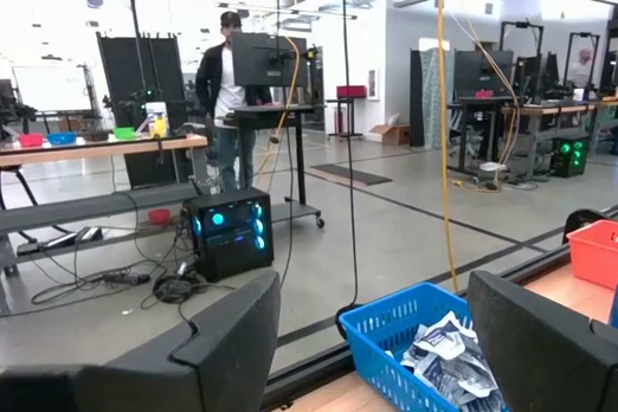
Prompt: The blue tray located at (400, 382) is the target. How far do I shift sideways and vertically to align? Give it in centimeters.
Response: Right 3.6 cm, down 15.5 cm

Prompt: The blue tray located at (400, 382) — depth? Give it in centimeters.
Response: 28.1 cm

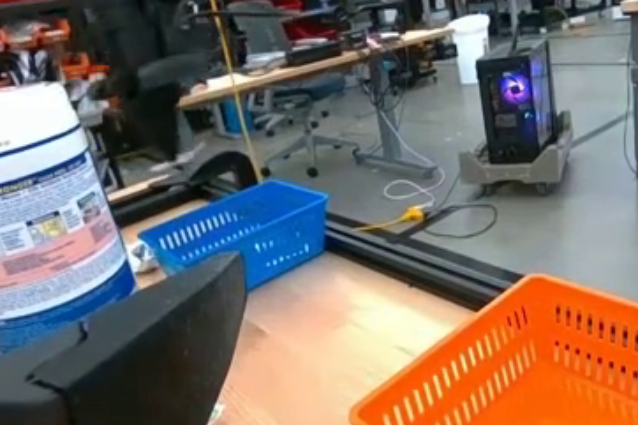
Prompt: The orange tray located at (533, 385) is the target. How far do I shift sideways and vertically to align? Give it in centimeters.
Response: Right 7.2 cm, down 18.4 cm

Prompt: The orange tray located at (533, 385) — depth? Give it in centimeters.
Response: 34.3 cm

